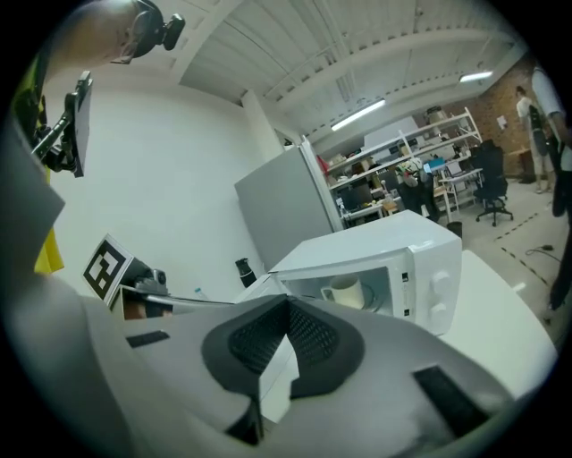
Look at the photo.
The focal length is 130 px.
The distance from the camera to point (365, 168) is 2.72 m.
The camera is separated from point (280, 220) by 0.78 m.
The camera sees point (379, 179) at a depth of 2.17 m.
